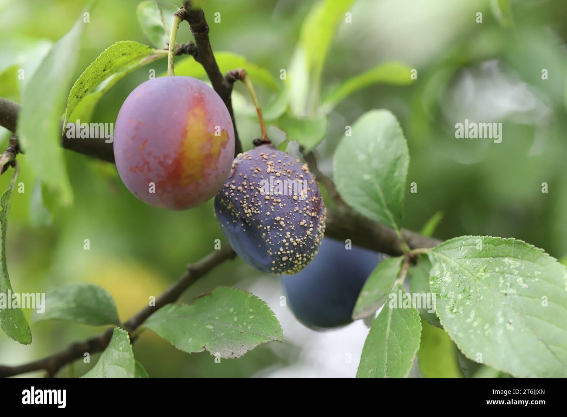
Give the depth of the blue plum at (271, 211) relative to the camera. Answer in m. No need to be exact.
Estimated at 0.26 m.
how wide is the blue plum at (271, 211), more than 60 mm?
Nope
